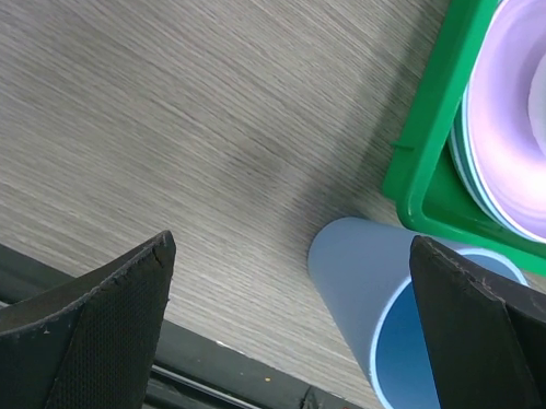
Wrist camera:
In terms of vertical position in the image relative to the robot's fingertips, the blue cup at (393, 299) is further down.
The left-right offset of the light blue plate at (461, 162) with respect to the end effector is 108 millimetres right.
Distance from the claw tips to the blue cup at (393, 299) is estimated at 54 millimetres.
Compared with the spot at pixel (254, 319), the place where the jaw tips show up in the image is higher.
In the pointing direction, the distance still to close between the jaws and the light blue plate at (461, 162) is 116 millimetres.
